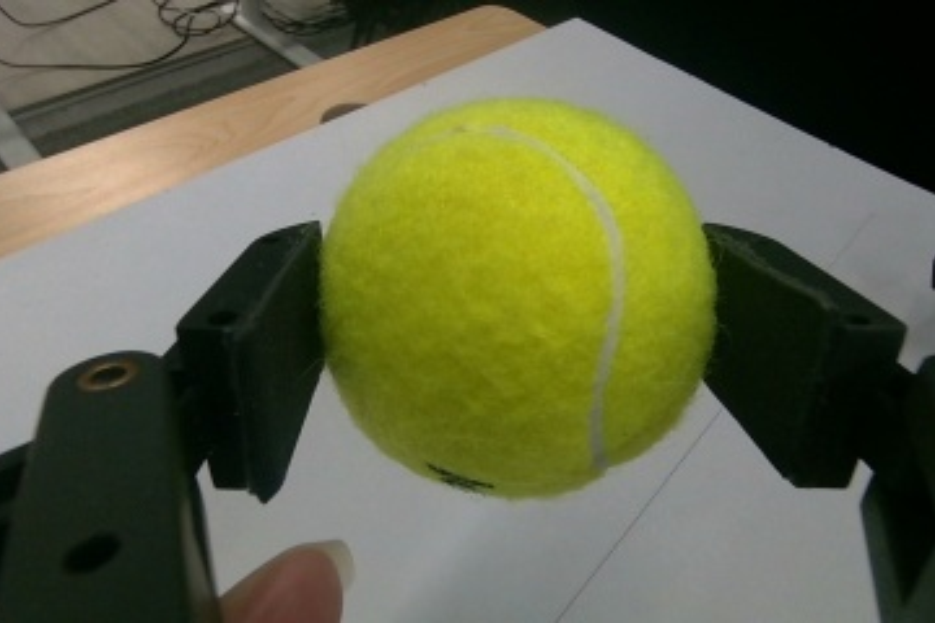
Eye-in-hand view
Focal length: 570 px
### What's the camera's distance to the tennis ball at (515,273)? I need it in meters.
0.080

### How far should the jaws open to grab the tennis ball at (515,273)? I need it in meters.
0.065

